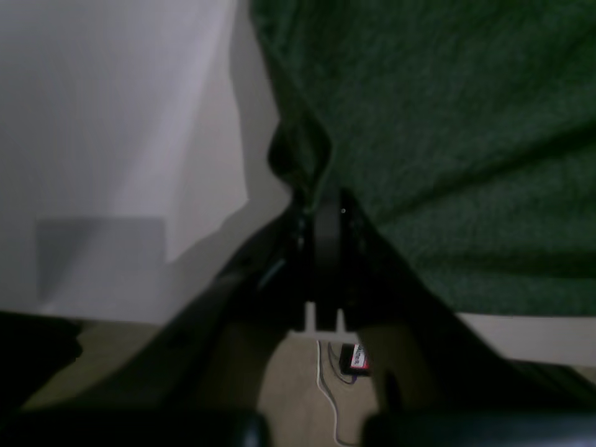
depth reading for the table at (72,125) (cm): 13
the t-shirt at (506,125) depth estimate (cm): 13
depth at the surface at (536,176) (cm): 13
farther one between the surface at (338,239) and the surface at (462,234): surface at (462,234)
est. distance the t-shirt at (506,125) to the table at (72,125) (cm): 17
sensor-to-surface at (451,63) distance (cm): 12
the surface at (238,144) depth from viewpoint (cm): 14
